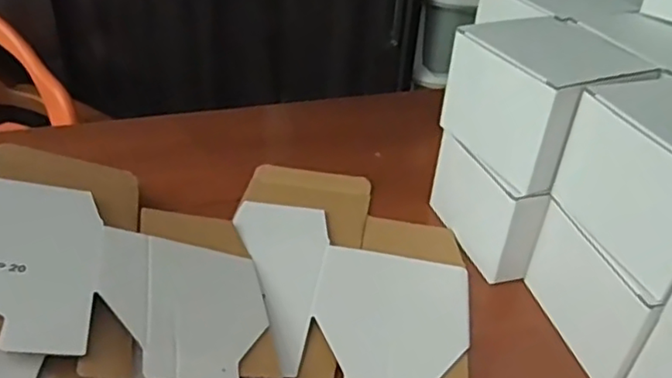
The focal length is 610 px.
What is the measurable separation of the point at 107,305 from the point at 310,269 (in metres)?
0.160

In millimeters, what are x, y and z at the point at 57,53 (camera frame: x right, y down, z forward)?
(-501, -242, 1110)

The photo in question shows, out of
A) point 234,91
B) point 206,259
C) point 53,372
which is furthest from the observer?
point 234,91

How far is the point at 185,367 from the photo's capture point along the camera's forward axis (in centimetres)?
33.5

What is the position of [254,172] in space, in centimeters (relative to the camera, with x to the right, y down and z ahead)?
(-7.9, -1.5, 58.8)

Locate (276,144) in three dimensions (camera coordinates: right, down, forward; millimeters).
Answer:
(-63, -45, 637)

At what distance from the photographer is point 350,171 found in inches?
23.64

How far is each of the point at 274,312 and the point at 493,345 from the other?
0.156 meters

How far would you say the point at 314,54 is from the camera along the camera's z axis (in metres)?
1.313

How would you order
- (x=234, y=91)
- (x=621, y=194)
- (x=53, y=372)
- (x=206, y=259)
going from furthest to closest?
(x=234, y=91), (x=206, y=259), (x=621, y=194), (x=53, y=372)

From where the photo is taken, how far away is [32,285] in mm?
351

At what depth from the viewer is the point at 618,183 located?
0.374 m

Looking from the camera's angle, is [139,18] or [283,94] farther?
[283,94]

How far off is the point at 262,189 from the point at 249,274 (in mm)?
126

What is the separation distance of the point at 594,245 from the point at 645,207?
0.050 meters

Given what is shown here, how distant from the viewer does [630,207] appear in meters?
0.368

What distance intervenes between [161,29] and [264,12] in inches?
8.00

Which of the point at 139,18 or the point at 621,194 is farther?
the point at 139,18

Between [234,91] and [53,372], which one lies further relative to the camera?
[234,91]

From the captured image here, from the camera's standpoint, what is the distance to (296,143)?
0.642 metres

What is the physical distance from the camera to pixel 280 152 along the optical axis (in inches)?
24.41

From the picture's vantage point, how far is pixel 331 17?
4.243 feet

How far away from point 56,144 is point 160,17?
2.175ft
